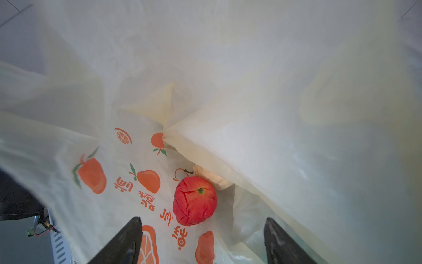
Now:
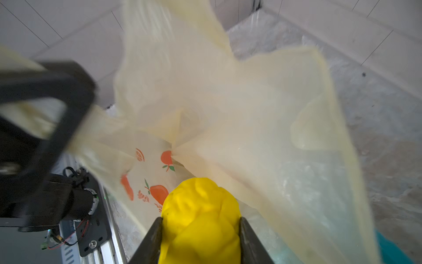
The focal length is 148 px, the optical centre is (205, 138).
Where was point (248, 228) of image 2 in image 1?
on the gripper
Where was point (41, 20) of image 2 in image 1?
out of view
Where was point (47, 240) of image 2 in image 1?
[34, 227]
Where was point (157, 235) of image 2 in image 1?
on the gripper
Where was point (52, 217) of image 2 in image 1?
[29, 204]
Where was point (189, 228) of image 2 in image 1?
moved
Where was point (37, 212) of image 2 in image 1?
[12, 200]
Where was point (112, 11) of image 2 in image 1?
out of view
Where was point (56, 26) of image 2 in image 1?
out of view
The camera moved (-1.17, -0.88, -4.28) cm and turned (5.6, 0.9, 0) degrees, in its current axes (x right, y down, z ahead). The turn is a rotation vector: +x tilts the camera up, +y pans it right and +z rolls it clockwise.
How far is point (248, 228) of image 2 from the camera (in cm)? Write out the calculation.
Match in image 1: it moves with the camera, so can't triangulate
Depth by eye ≈ 8.2 cm
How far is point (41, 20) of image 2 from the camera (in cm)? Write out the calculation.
Match in image 1: out of view, so can't triangulate
Depth by eye ≈ 34.5 cm
